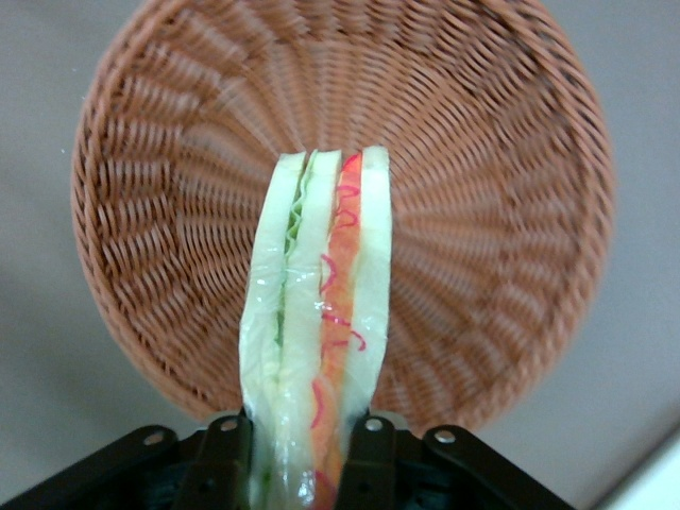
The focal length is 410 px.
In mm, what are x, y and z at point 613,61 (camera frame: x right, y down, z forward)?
(163, -120, 246)

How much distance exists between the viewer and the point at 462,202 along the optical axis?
25.3cm

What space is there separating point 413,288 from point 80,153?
209mm

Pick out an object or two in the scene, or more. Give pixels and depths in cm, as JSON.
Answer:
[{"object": "basket", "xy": [488, 211], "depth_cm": 25.6}]

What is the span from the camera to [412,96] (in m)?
0.242

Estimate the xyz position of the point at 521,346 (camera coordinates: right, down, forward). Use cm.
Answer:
(10.3, 5.0, 23.7)

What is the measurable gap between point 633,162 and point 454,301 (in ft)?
0.467

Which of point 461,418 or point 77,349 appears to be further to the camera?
point 77,349

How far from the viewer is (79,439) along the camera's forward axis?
326mm

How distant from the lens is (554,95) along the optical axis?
20.3 centimetres

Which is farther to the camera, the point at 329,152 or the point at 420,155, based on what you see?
the point at 420,155

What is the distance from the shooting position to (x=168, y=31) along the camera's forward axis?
0.210m

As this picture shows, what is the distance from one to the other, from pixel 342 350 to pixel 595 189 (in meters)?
0.162

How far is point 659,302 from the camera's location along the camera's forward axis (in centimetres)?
27.7

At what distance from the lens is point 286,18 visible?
227 millimetres

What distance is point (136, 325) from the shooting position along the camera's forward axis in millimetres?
249

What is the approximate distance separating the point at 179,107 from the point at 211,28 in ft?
0.165

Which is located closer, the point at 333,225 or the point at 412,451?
the point at 412,451
